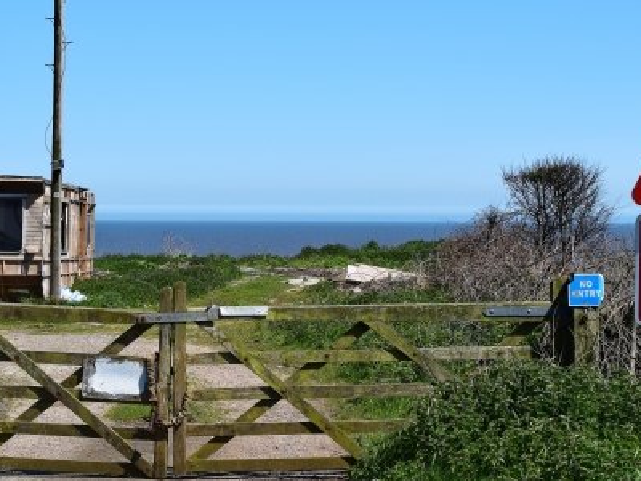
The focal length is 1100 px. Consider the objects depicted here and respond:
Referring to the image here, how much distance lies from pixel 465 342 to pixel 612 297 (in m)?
2.99

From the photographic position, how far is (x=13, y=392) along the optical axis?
794 centimetres

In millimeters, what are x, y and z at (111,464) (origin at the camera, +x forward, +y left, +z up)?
(8049, 1521, -1623)

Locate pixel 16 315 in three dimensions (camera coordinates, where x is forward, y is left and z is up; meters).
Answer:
(7.99, 2.21, -0.54)

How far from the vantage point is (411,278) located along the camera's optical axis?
24.2 m

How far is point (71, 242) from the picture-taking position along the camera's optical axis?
2839 centimetres

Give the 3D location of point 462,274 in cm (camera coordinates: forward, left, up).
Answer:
(1935, -248, -60)

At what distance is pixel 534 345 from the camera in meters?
9.48

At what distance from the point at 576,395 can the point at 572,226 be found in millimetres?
15404

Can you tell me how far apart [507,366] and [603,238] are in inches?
458

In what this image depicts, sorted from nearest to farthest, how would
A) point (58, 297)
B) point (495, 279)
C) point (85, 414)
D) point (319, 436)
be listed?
point (85, 414) < point (319, 436) < point (495, 279) < point (58, 297)

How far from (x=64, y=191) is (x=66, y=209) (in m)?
0.70

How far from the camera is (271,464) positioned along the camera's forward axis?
808cm

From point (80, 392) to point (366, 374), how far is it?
5345 mm

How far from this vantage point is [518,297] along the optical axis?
15.8 meters

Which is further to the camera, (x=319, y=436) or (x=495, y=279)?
(x=495, y=279)

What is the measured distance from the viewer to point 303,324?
1768 centimetres

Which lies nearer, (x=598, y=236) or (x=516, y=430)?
(x=516, y=430)

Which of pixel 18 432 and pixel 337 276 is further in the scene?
pixel 337 276

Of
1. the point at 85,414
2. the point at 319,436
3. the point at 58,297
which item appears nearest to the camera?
the point at 85,414

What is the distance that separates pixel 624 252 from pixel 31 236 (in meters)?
16.3

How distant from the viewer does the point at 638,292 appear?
6295mm

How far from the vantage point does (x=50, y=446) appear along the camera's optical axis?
9331 millimetres
